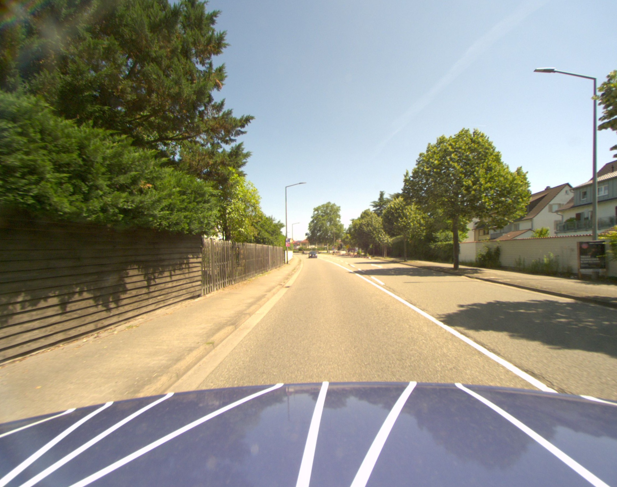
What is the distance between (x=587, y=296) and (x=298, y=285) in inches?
436

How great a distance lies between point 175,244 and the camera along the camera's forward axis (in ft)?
23.1

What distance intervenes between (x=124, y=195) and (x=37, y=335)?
235 centimetres

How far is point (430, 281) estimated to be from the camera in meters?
14.0

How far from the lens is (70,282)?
4.38m

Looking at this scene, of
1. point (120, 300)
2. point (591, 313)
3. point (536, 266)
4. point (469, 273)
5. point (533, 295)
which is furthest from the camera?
point (469, 273)

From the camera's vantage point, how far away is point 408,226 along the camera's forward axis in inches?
1004

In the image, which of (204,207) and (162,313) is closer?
(162,313)

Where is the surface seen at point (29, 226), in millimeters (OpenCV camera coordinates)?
(-3329, -194, 3369)

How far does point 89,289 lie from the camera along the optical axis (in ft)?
15.3

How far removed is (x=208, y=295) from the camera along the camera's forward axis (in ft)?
29.0

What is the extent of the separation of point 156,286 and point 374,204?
69953 millimetres

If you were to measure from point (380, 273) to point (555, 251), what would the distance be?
1025 centimetres

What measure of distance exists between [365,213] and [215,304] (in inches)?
2330

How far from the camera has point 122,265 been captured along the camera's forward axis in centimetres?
535

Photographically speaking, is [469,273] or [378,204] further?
[378,204]

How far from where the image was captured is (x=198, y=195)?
6.69m

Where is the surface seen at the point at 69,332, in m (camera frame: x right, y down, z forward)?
(-3.74, 1.41, 4.29)

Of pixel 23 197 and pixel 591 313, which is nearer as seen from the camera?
pixel 23 197

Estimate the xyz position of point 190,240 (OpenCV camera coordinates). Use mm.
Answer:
(-2952, -71, 6786)

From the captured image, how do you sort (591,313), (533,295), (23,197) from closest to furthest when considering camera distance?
(23,197) < (591,313) < (533,295)

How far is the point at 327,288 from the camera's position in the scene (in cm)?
1214

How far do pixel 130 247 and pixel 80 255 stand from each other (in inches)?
41.0
